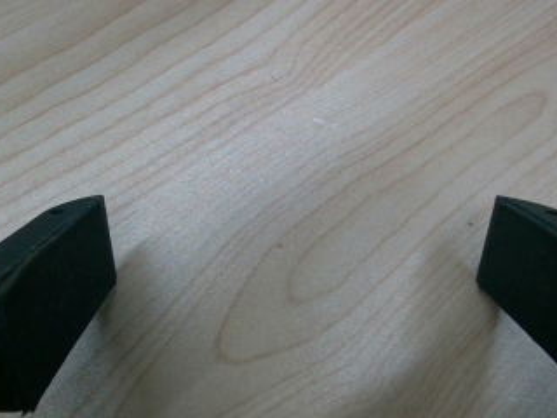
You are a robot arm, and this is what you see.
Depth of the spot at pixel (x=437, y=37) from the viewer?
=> approximately 5.0 inches
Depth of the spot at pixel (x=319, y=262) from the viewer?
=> approximately 3.7 inches
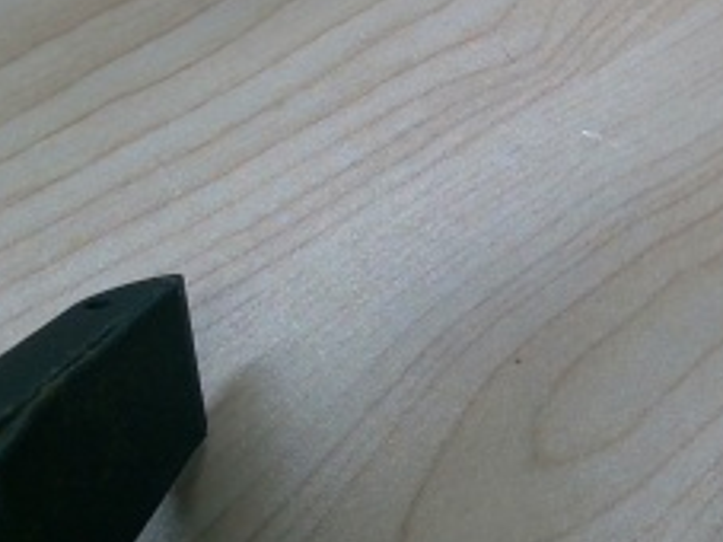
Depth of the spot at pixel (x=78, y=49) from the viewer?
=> approximately 5.1 inches
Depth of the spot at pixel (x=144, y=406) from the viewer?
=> approximately 3.0 inches
